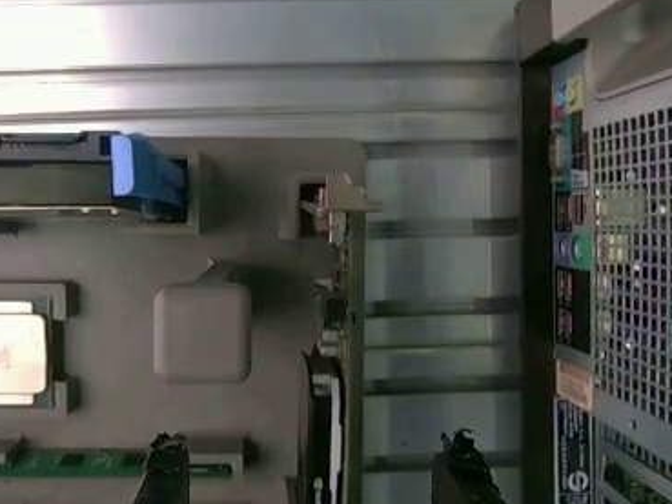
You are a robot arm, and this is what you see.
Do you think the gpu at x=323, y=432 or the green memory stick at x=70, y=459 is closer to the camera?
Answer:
the gpu
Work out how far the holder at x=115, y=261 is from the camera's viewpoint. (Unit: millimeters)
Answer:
344 mm
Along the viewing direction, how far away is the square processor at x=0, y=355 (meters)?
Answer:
0.32 m
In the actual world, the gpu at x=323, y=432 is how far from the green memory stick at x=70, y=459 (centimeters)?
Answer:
14 cm
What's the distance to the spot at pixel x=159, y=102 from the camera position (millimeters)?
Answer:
350 mm
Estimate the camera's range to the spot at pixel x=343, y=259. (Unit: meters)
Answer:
0.28 m
